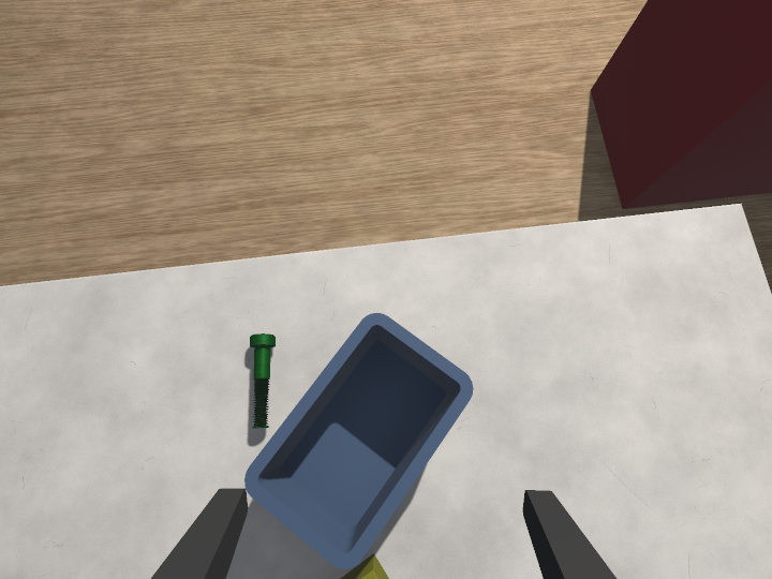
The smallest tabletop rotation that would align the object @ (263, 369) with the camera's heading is 4°.
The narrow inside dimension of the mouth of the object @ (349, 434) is 65 mm.
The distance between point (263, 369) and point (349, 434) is 77 mm.
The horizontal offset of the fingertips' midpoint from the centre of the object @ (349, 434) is 18 mm.
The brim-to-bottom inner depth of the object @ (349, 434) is 66 mm.
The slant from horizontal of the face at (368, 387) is 0°.
